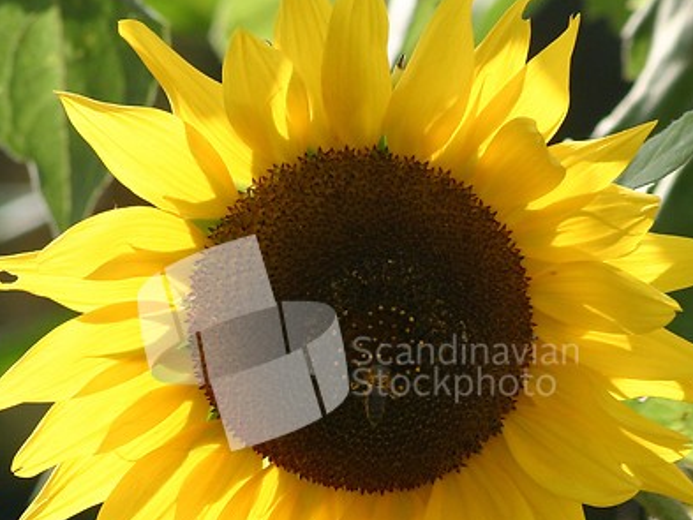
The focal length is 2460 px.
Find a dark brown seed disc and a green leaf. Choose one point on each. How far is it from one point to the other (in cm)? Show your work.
Dark brown seed disc: at (394, 311), depth ≈ 65.2 cm
Green leaf: at (683, 136), depth ≈ 61.8 cm
Offset in the image plane ≈ 8.4 cm
Depth offset = 65.2 - 61.8 = 3.4 cm
Distance = √(offset in the image plane² + depth offset²) = √(8.4² + 3.4²) = 9.1 cm
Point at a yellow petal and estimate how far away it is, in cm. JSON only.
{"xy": [94, 258], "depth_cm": 64.6}
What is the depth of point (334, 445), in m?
0.66
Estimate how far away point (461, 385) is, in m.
0.66
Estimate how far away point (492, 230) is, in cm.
65.0
